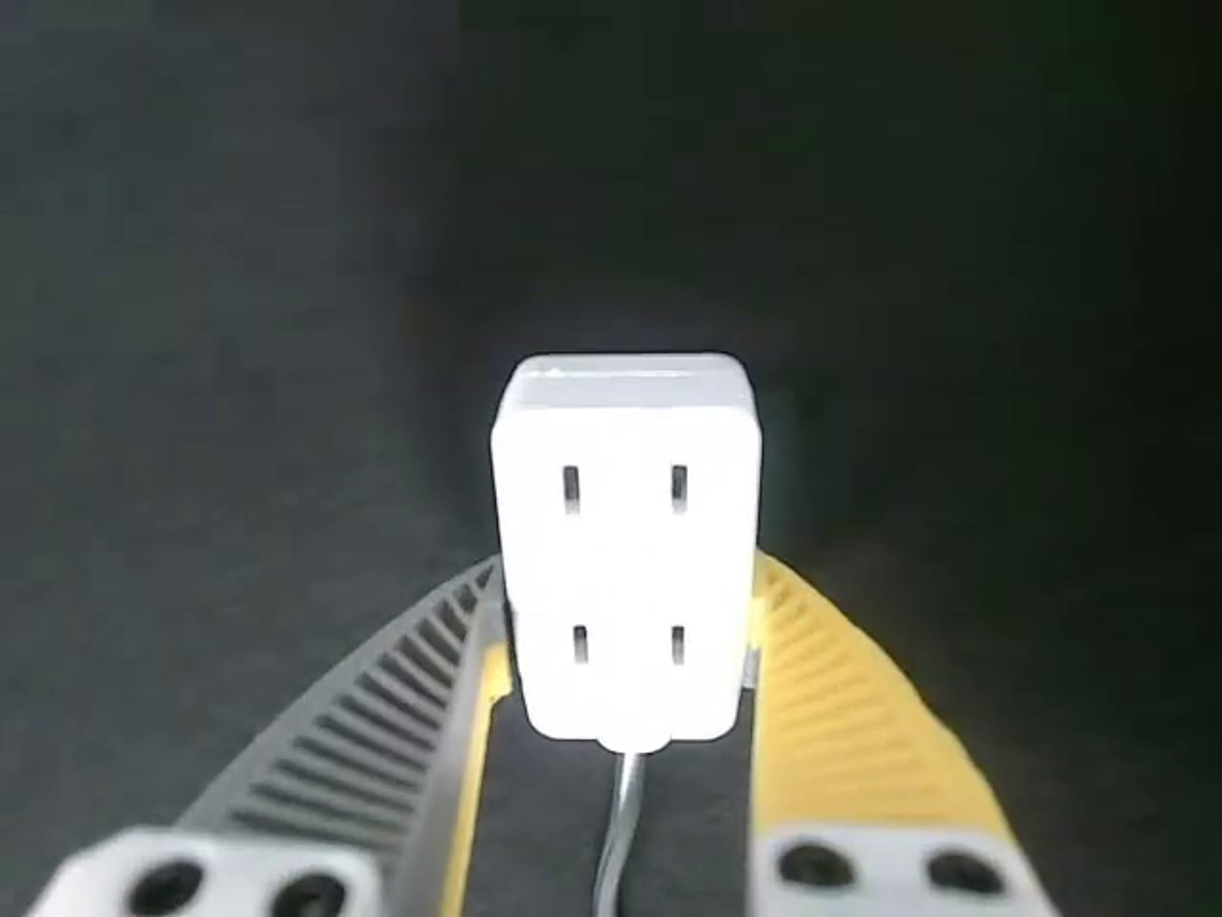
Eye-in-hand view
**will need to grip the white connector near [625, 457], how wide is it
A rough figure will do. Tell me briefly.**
Roughly 3 cm.

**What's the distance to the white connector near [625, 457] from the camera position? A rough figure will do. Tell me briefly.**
Depth: 11 cm.

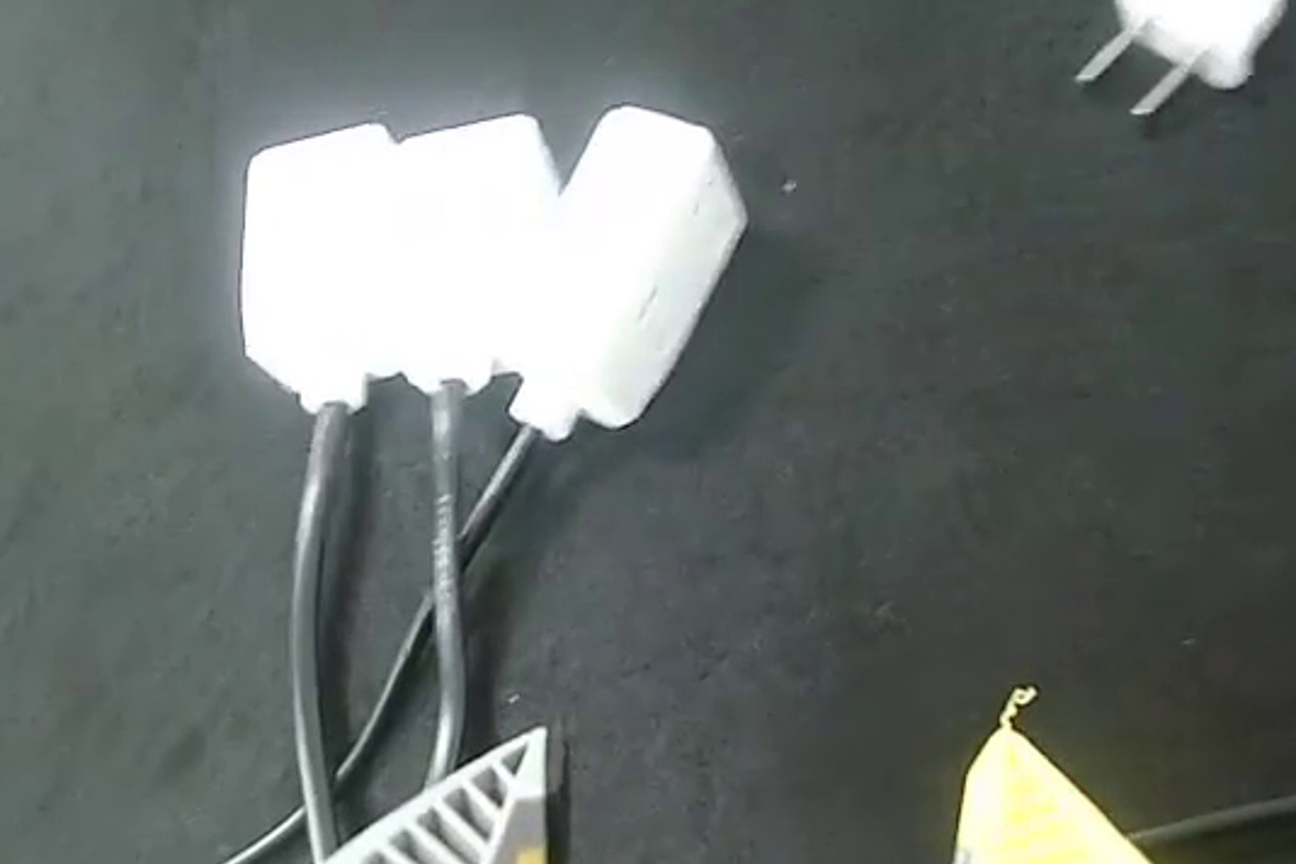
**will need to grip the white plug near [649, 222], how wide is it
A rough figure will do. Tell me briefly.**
Roughly 3 cm.

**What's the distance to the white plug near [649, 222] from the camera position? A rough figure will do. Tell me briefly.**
Depth: 19 cm.

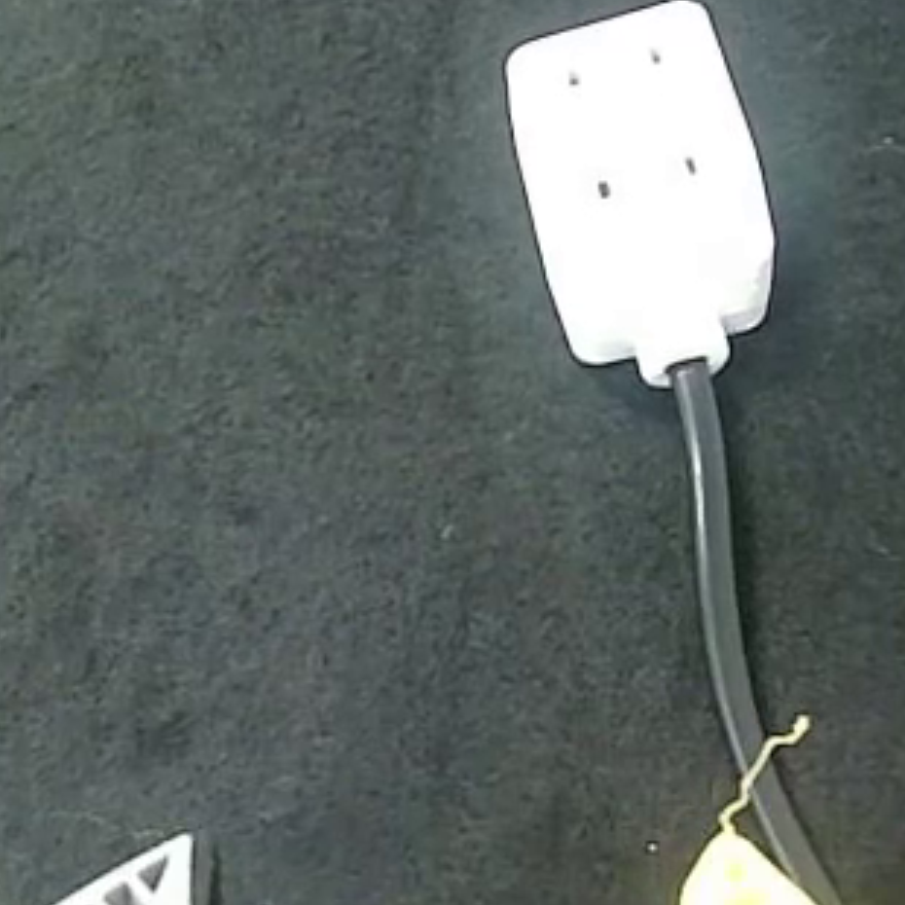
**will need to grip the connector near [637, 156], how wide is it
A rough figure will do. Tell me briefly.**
Roughly 3 cm.

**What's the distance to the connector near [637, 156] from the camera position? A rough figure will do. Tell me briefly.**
Depth: 19 cm.

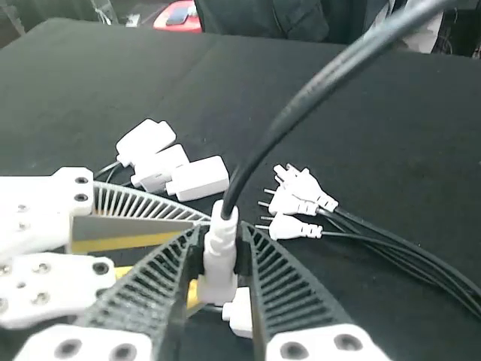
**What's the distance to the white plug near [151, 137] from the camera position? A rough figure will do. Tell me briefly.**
Depth: 33 cm.

